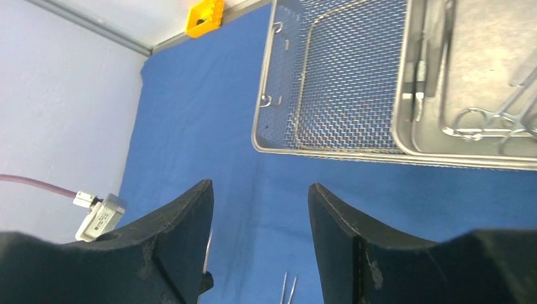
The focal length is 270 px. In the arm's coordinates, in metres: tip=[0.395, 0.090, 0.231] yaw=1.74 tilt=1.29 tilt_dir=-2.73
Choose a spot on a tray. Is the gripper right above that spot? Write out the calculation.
Tray: at (491, 45)
Where the gripper would land: (385, 217)
Gap right in the picture ≈ 0.126 m
Gap up in the picture ≈ 0.155 m
Picture right, in the arm's axes = (cos(yaw), sin(yaw)) = (cos(1.74), sin(1.74)) = (-0.168, 0.986)
Picture up, in the arm's axes = (-sin(yaw), cos(yaw)) = (-0.986, -0.168)
Move = gap right × picture right + gap up × picture up = 0.126 × (-0.168, 0.986) + 0.155 × (-0.986, -0.168) = (-0.174, 0.098) m
Target = tip + move = (0.395, 0.090) + (-0.174, 0.098) = (0.221, 0.188) m
Length of the move = √((-0.174)² + 0.098²) = 0.200 m
Lined up (within 0.02 m)? 0.200 ≥ 0.02, so no
